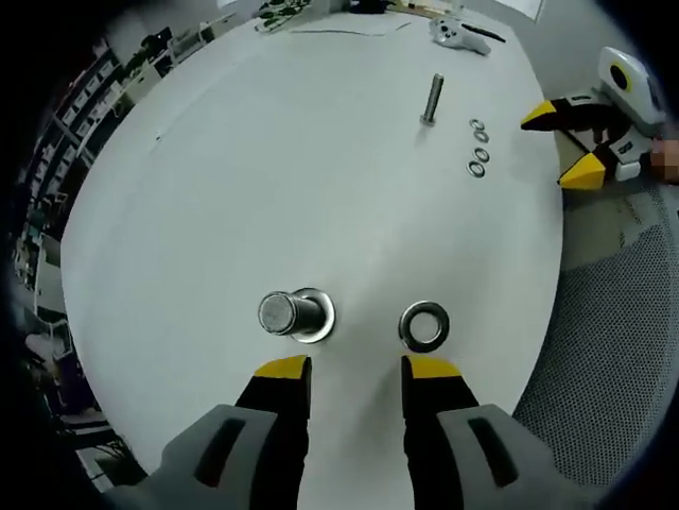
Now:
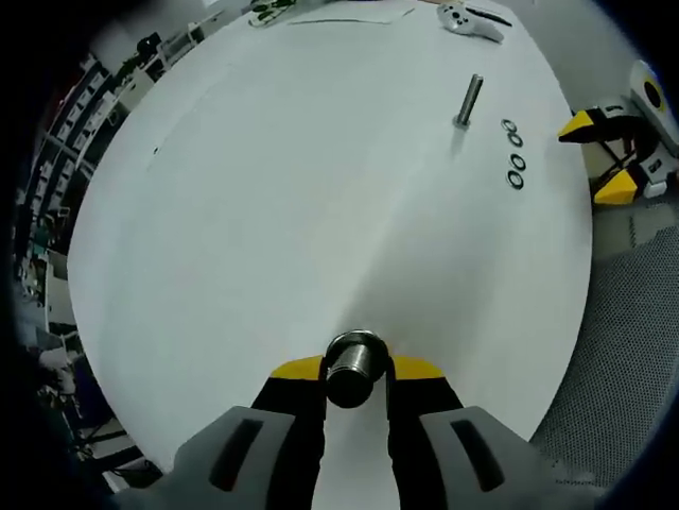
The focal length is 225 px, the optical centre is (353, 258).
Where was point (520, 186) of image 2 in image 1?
[481, 175]
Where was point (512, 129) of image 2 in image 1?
[480, 127]
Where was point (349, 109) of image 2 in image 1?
[328, 110]
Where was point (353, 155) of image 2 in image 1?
[325, 147]
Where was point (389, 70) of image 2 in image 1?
[370, 77]
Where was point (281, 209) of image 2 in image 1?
[259, 190]
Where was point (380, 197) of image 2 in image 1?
[344, 180]
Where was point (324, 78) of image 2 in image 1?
[311, 83]
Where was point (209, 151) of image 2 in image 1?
[205, 142]
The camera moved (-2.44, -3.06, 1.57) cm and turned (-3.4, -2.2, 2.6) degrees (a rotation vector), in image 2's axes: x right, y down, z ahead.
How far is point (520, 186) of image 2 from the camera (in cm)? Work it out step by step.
In image 1: (481, 175)
Lens distortion: too large to triangulate
Estimated depth ≈ 15.5 cm
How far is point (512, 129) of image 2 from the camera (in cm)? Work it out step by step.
In image 1: (480, 127)
Lens distortion: too large to triangulate
Estimated depth ≈ 16.8 cm
